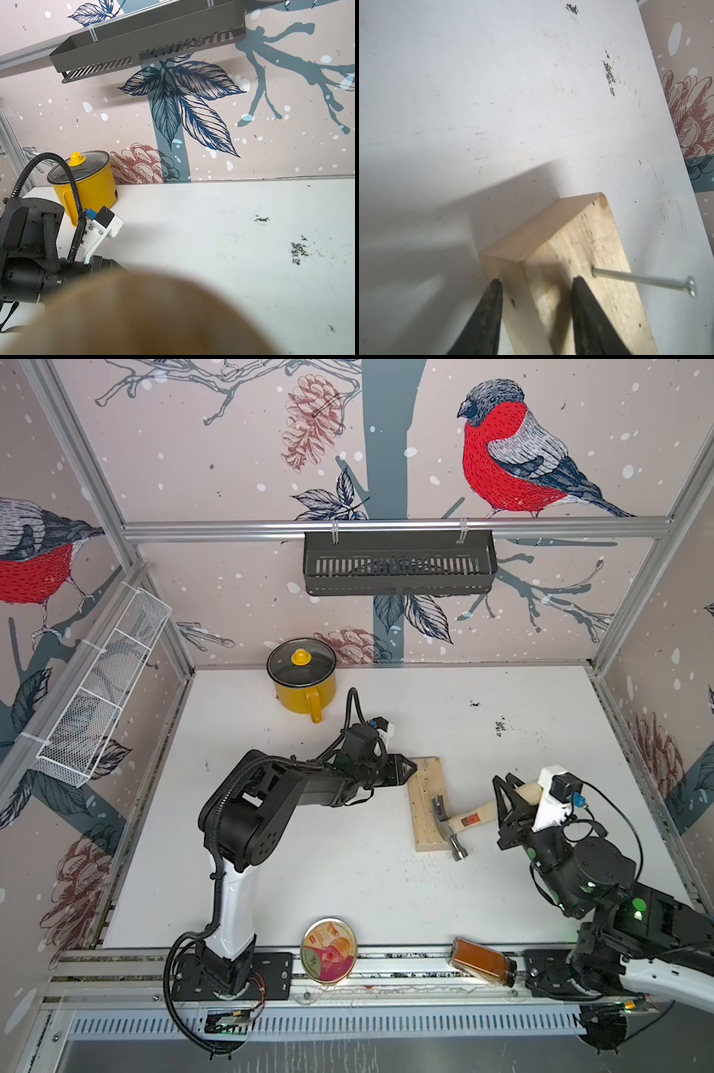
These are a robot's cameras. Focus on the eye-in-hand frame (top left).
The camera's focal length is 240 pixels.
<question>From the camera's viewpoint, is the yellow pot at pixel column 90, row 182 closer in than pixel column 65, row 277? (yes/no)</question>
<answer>no</answer>
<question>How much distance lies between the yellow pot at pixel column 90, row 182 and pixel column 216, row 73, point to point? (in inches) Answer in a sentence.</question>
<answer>Pixel column 216, row 73 lies at a distance from the yellow pot at pixel column 90, row 182 of about 15.7 inches.</answer>
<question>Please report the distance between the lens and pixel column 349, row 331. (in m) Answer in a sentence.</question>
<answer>Pixel column 349, row 331 sits 0.349 metres from the camera.</answer>
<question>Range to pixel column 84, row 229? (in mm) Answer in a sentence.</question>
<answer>Pixel column 84, row 229 has a depth from the camera of 369 millimetres.</answer>
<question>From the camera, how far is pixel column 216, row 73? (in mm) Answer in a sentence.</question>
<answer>Looking through the camera, pixel column 216, row 73 is about 590 millimetres away.</answer>
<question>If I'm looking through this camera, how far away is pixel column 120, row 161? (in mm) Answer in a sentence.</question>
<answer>From where the picture was taken, pixel column 120, row 161 is about 763 millimetres away.</answer>
